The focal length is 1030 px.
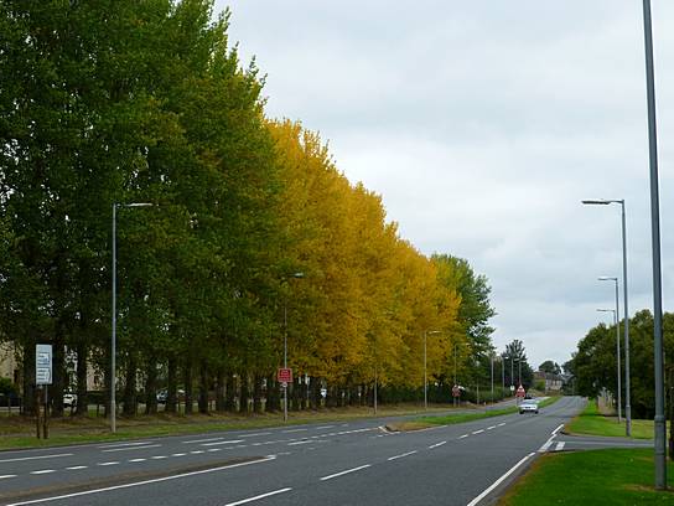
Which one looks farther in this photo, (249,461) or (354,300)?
(354,300)

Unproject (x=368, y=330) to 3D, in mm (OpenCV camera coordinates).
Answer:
(2321, 5698, 75698)

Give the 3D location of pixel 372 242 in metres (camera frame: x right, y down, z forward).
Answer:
(2.62, -0.78, 76.58)

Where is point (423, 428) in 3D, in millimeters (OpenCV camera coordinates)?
(4589, 9350, 54932)

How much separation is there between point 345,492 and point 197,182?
32446 mm

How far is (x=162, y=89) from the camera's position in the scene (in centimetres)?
4770

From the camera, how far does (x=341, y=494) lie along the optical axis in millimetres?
18554

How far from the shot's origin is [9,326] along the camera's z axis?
39532mm

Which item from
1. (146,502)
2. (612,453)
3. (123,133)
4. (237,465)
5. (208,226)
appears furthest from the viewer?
(208,226)

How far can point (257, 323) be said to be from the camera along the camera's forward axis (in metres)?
53.3

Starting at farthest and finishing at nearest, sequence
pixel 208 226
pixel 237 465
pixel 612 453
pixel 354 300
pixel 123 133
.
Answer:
pixel 354 300 → pixel 208 226 → pixel 123 133 → pixel 612 453 → pixel 237 465

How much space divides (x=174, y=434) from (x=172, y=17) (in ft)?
67.2

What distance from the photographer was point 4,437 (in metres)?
35.8

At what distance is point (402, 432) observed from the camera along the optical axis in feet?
165

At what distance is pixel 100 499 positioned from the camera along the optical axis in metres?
16.8

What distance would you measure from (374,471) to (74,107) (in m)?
23.1

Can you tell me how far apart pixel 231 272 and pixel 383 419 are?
2176 cm

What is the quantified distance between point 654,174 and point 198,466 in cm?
1210

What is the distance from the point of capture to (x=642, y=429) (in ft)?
188

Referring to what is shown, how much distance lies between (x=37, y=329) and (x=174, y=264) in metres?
8.79

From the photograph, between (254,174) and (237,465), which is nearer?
(237,465)

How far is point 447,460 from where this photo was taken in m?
28.9

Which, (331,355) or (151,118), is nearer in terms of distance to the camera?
(151,118)
